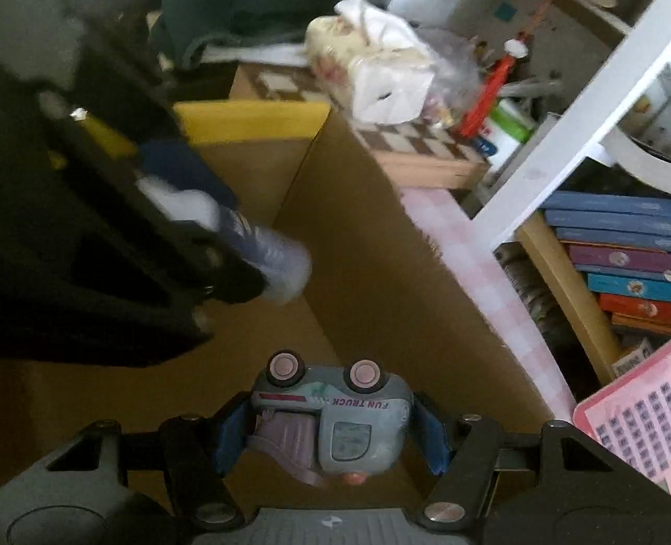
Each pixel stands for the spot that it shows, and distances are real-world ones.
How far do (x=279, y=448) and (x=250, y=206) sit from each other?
0.559 ft

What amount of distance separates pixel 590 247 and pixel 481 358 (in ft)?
1.11

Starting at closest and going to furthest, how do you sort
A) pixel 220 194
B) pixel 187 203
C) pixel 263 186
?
1. pixel 187 203
2. pixel 220 194
3. pixel 263 186

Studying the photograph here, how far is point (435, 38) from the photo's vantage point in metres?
0.45

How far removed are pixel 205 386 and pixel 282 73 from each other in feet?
1.04

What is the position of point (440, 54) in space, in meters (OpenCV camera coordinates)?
(0.136, -0.287, 0.439)

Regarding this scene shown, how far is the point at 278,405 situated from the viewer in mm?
119

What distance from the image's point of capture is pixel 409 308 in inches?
7.50

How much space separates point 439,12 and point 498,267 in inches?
20.49

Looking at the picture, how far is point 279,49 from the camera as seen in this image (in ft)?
1.32

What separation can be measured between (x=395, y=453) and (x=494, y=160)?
455mm

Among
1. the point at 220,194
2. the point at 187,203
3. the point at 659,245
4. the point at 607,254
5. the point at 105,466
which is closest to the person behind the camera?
the point at 105,466

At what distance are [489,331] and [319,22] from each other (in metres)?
0.35

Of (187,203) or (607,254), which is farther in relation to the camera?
(607,254)

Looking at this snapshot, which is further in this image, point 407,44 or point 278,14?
point 278,14

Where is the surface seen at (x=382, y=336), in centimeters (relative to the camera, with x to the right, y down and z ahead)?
(2.6, 3.5, 21.0)

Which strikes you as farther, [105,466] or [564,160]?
[564,160]

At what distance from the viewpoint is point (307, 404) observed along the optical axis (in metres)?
0.12

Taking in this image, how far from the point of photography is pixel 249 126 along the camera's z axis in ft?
0.61

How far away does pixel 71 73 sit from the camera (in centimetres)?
6.6

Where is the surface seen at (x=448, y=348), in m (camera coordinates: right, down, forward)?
(0.053, 0.035, 0.174)

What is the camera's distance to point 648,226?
1.078 ft

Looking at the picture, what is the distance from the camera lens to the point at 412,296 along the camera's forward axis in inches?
7.37
